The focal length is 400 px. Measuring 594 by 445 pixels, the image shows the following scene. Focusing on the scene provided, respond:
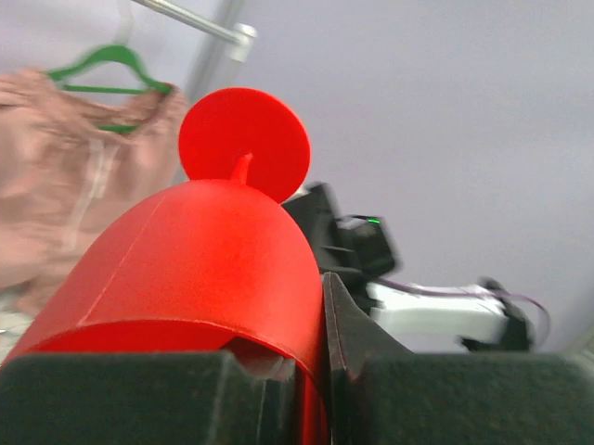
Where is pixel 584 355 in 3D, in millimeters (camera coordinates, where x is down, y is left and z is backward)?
(277, -598, -781)

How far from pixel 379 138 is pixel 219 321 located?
82.2cm

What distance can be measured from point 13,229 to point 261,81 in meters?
0.566

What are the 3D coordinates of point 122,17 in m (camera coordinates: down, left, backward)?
(-0.355, 0.301, -0.708)

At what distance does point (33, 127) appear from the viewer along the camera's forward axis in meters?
0.490

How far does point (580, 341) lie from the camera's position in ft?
2.553

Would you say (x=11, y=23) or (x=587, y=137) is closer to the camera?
(x=11, y=23)

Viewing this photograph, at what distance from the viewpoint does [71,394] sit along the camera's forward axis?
3.2cm

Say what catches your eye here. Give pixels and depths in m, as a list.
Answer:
- bowl wall (197,268): 0.082 m

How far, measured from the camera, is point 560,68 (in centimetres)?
69.1

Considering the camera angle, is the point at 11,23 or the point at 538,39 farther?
the point at 538,39

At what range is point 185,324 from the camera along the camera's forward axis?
0.072 meters

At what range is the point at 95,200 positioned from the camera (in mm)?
692

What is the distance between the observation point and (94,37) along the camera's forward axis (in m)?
0.690

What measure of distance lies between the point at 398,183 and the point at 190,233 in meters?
0.801

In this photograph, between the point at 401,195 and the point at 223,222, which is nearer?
the point at 223,222

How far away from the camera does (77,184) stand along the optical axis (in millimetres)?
624

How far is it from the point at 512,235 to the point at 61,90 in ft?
2.641
